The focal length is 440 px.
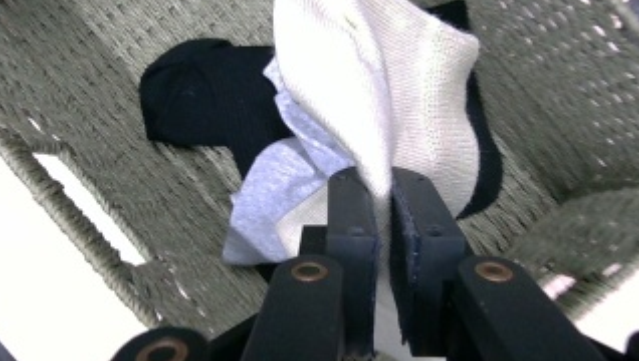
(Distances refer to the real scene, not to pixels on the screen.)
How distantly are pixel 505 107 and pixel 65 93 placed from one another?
314 millimetres

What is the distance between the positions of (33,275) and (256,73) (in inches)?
8.78

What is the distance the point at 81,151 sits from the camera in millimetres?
273

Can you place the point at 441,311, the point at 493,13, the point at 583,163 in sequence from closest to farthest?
1. the point at 441,311
2. the point at 493,13
3. the point at 583,163

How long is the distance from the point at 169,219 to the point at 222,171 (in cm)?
4.9

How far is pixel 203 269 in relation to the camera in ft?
0.975

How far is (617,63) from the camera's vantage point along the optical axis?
20.8cm

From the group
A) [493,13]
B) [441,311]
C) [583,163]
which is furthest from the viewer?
[583,163]

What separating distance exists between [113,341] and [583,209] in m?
0.335

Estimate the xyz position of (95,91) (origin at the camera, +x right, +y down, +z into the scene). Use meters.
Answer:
(-0.161, -0.064, 0.318)

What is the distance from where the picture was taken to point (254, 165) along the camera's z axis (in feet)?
0.947

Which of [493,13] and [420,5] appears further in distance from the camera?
[420,5]

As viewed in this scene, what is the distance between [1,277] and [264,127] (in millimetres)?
227

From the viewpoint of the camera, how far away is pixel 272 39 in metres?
0.311

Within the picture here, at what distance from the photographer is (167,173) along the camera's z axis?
31.6 centimetres

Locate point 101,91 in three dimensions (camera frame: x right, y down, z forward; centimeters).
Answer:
(-15.6, -6.4, 31.8)

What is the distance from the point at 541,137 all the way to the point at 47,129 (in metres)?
0.315

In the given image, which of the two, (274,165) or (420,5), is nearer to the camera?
(274,165)

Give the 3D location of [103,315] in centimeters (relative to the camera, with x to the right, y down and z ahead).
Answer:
(-15.8, 9.9, 32.6)

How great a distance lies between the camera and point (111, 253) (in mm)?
210

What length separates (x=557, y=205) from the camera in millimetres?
299

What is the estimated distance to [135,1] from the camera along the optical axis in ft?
1.038

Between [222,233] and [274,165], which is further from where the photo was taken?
[222,233]
